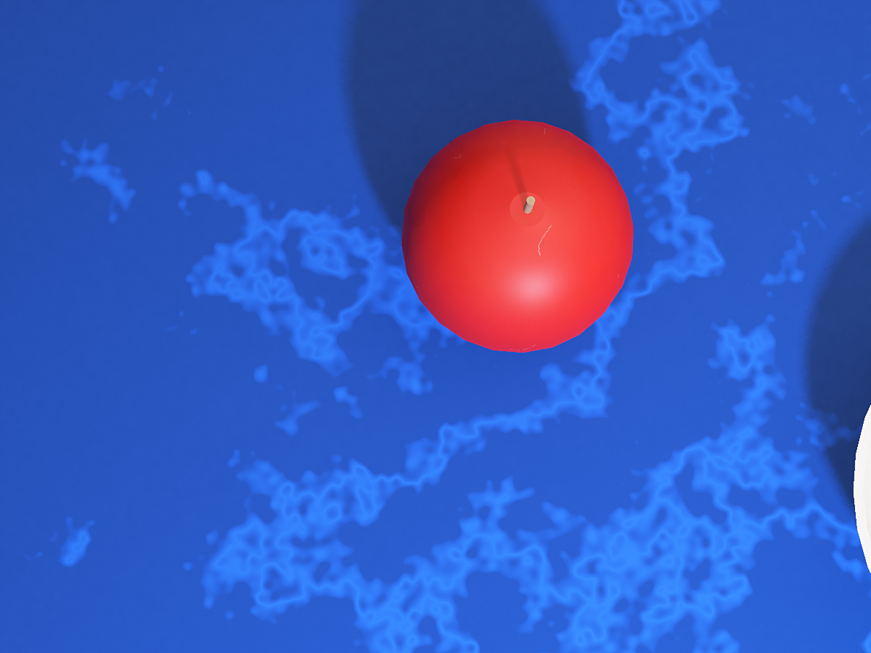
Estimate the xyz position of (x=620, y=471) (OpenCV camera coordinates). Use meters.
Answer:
(0.061, 0.048, 0.519)

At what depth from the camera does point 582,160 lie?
476 mm

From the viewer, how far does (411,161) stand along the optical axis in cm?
53.6

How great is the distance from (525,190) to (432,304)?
4.8 cm

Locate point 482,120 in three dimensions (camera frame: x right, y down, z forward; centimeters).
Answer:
(1.6, -7.1, 53.9)

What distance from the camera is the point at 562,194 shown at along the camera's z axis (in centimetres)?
46.7

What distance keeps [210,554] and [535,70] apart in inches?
7.79

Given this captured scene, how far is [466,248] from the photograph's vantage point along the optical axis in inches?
18.37

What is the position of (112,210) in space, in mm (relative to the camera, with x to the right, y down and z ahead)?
(-109, -39, 528)

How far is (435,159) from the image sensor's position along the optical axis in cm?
48.6

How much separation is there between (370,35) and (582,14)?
0.244 feet

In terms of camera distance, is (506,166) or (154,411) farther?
(154,411)

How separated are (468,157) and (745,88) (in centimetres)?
12.4

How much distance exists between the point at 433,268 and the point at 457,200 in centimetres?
2.2

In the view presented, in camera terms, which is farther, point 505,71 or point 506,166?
point 505,71

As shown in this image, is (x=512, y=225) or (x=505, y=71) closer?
(x=512, y=225)

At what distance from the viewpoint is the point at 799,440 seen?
52.3cm

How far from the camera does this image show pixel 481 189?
1.532 feet

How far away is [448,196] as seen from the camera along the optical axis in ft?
1.54

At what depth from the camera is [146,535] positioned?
509 millimetres
